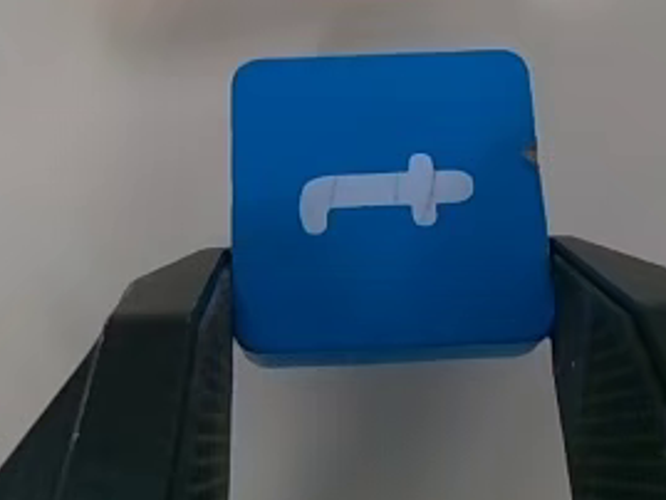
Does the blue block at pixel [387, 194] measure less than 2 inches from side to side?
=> Yes.
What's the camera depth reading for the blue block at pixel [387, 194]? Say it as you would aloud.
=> Four inches.
